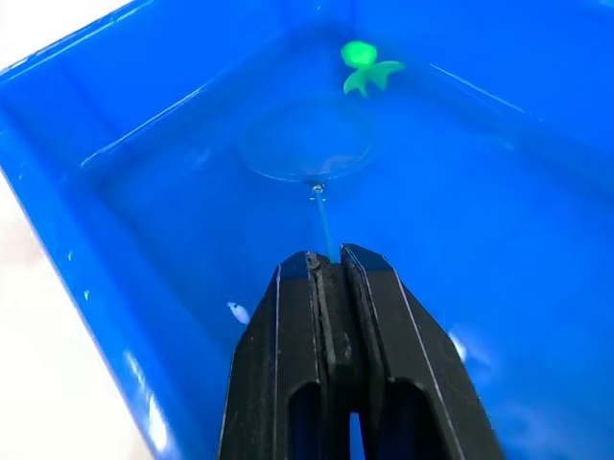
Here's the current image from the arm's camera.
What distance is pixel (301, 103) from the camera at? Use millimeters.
Roughly 193 millimeters.

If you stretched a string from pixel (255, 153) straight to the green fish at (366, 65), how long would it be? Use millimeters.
Looks like 79 millimeters.

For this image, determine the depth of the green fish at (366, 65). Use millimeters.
It's 200 millimeters away.

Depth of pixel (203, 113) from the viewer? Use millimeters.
It's roughly 198 millimeters from the lens.

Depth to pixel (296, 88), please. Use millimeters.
The depth is 200 millimeters.

